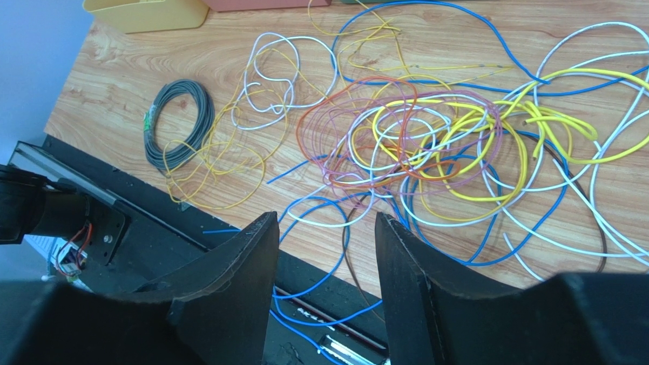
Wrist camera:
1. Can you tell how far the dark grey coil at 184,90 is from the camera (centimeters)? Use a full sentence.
The depth at the dark grey coil at 184,90 is 46.4 cm.
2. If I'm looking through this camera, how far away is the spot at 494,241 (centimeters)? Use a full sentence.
The depth at the spot at 494,241 is 25.7 cm.
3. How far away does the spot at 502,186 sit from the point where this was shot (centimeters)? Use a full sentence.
The picture puts the spot at 502,186 at a depth of 26.3 cm.
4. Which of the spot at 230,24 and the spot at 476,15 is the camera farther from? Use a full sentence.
Comparing the spot at 230,24 with the spot at 476,15, the object at greater depth is the spot at 230,24.
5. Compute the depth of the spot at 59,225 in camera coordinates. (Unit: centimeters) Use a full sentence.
Along the camera's viewing axis, the spot at 59,225 is 44.6 cm out.
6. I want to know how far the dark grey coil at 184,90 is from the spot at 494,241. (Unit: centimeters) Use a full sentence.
The distance of the dark grey coil at 184,90 from the spot at 494,241 is about 41.1 cm.
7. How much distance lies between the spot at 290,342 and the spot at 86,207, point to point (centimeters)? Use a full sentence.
A straight line from the spot at 290,342 to the spot at 86,207 would be 35.6 cm long.
